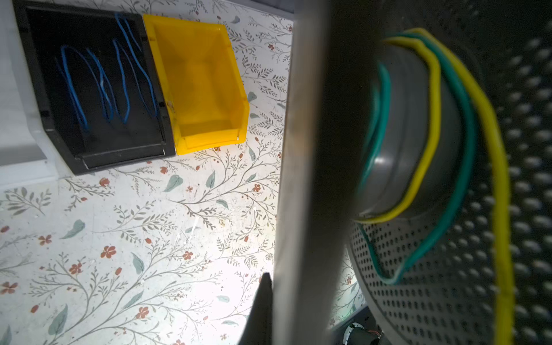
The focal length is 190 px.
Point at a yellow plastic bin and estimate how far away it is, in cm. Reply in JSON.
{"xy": [196, 66], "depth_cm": 36.8}
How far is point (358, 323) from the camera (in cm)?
45.6
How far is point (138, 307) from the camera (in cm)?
28.1
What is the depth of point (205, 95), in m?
0.369
